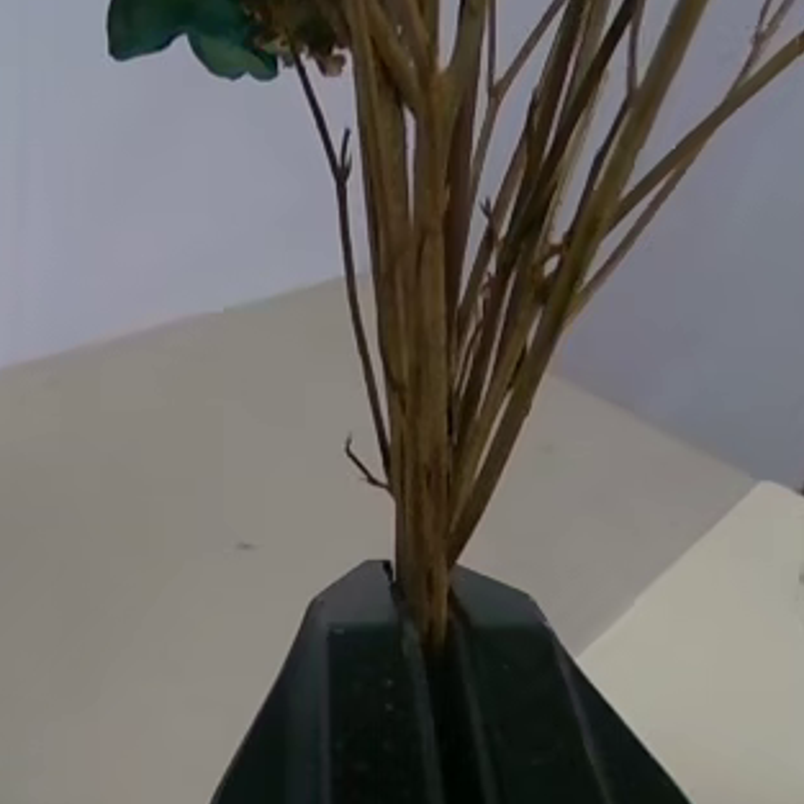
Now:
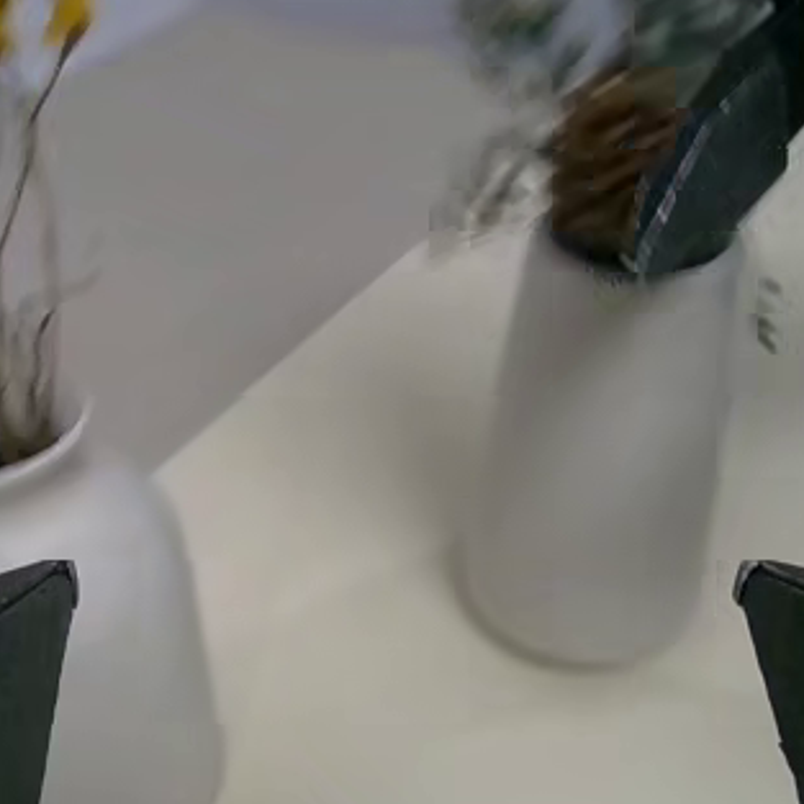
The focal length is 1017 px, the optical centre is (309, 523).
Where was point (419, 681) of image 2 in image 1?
out of view
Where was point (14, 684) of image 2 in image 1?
on the gripper
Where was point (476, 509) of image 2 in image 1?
out of view
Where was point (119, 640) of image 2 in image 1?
out of view
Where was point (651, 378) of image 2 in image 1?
out of view
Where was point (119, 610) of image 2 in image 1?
out of view
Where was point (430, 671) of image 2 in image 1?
out of view
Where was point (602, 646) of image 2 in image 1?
out of view
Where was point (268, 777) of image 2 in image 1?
out of view
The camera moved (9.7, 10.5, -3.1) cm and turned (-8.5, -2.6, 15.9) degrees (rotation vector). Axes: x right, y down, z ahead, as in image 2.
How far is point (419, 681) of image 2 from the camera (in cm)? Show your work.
Same point in image 1: out of view, so can't triangulate
Estimated depth ≈ 33.9 cm
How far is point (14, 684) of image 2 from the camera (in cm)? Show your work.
Same point in image 1: it moves with the camera, so can't triangulate
Estimated depth ≈ 8.3 cm
